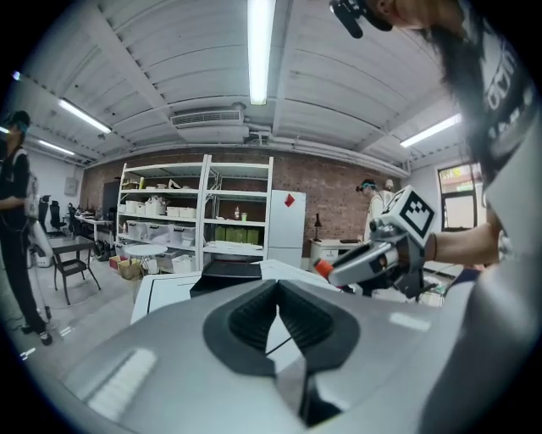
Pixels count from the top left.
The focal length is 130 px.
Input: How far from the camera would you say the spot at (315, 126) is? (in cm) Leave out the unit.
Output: 216.3
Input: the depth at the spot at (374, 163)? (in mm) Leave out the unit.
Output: 2429
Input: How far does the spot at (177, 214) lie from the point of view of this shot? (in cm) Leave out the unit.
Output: 174.5
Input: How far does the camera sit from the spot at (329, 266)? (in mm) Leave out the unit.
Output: 179
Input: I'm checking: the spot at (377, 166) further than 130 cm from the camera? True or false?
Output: true
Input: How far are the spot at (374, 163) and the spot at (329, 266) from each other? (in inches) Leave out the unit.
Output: 138.2
